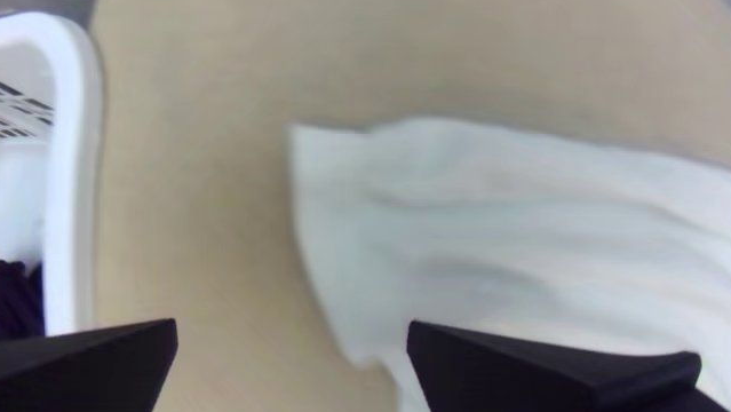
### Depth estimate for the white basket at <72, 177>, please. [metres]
0.125 metres

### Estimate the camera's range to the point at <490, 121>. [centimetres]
15.2 centimetres

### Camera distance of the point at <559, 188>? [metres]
0.156 metres

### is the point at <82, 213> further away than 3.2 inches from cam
Yes

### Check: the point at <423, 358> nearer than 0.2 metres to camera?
Yes

